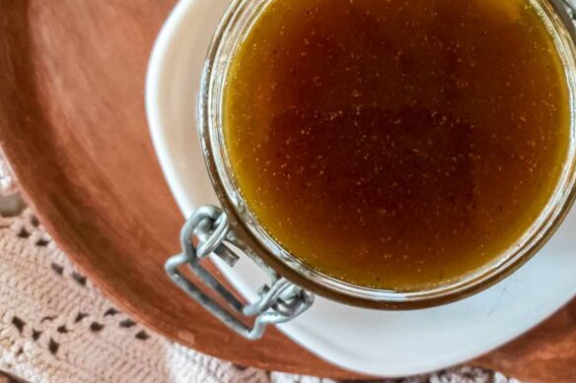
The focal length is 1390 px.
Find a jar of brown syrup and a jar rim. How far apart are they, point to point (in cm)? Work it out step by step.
Jar of brown syrup: pixel (455, 41), depth ~ 29.7 cm
Jar rim: pixel (255, 7), depth ~ 30.0 cm
Offset in the image plane ~ 4.3 cm
Depth offset = 30.0 - 29.7 = 0.3 cm
Total distance = sqrt(offset in the image plane**2 + depth offset**2) = sqrt(4.3**2 + 0.3**2) = 4.3 cm
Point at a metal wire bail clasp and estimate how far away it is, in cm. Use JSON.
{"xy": [225, 300], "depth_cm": 30.4}
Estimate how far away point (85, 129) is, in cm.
33.7
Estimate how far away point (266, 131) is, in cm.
29.8
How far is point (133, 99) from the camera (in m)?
0.336
